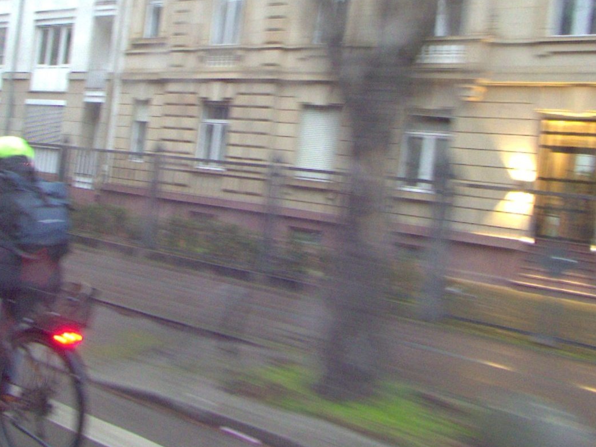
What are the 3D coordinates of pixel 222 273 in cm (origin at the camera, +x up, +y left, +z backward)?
(-83, 132, -964)

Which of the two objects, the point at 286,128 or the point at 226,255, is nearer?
the point at 226,255

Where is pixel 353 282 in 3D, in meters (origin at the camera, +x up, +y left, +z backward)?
(-0.43, -0.41, -4.36)

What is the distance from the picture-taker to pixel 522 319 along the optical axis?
9.49 meters

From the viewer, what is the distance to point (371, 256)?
4.32 metres

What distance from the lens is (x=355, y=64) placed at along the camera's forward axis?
4.30 m

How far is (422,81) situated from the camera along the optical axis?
4591mm

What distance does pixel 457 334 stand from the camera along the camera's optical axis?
7814 mm

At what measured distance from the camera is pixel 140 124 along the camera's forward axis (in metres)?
18.7

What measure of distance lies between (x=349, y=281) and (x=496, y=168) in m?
10.4

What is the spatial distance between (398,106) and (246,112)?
12242 millimetres

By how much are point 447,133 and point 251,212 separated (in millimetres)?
5583

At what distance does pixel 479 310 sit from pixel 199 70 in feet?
36.0

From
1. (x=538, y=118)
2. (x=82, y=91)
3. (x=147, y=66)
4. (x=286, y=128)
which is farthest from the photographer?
(x=82, y=91)

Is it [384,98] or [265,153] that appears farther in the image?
[265,153]

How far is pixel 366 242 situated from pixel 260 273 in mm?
5199

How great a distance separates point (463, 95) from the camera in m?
13.7

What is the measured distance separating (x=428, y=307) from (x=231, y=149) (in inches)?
373

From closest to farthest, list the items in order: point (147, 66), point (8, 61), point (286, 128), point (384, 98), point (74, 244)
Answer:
point (74, 244) → point (384, 98) → point (286, 128) → point (147, 66) → point (8, 61)

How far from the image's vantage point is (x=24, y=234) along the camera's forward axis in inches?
105

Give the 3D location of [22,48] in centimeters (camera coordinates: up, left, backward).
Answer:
(653, 1065, -2043)

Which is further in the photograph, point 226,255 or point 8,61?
point 8,61

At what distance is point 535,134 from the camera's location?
13.4m
